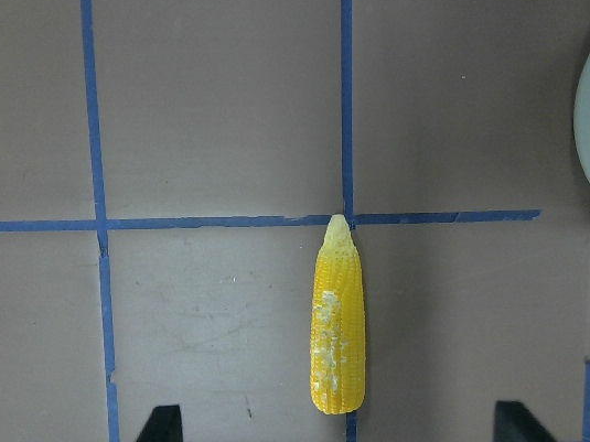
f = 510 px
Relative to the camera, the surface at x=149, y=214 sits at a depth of 0.49 meters.
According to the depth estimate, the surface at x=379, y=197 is 0.49 meters from the camera.
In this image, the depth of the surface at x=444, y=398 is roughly 0.51 meters.
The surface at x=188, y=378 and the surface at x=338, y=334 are 0.16 meters apart.
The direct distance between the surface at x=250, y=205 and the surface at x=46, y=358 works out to 0.25 meters.
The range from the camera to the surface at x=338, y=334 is 0.47 meters.
